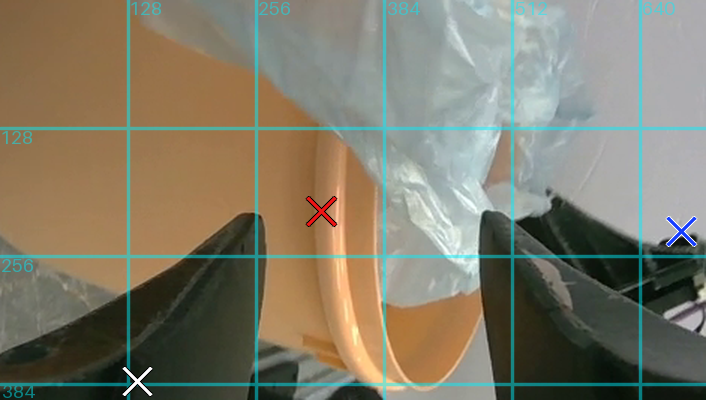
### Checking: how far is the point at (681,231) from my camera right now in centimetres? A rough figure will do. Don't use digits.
Seventy-four centimetres

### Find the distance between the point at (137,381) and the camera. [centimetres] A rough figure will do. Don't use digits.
Seven centimetres

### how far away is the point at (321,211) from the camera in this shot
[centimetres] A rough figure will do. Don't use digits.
Twenty-two centimetres

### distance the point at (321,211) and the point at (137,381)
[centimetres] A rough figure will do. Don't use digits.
Fifteen centimetres

